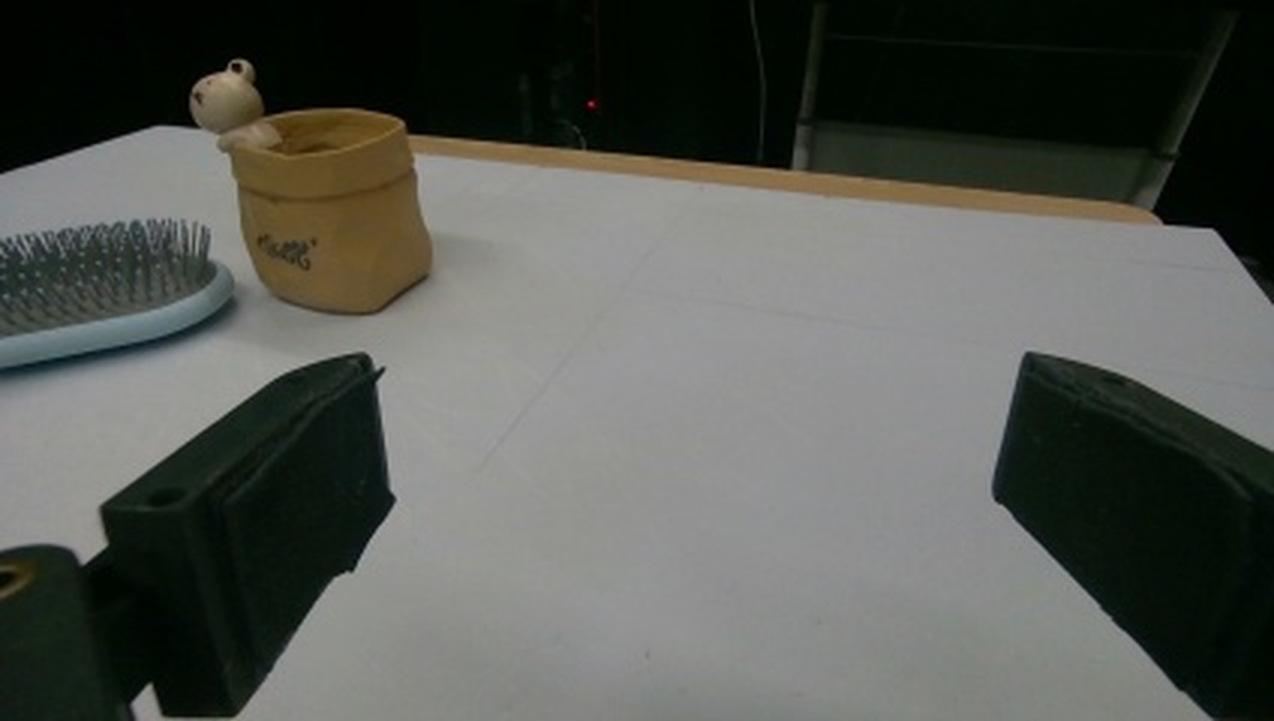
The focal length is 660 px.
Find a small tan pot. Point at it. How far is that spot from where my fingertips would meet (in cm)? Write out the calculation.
Where the fingertips would meet: pixel (687, 398), depth ≈ 11.2 cm
Small tan pot: pixel (323, 211), depth ≈ 27.5 cm
Forward = object depth - fingertip depth = 27.5 - 11.2 = 16.3 cm
Right of the fingertips ≈ -14.1 cm
Down from the fingertips ≈ -6.9 cm
Distance = √(forward² + right² + down²) = √(16.3² + (-14.1)² + (-6.9)²) = 22.6 cm
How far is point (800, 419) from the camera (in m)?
0.238
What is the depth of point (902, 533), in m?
0.194
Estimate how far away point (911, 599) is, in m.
0.176
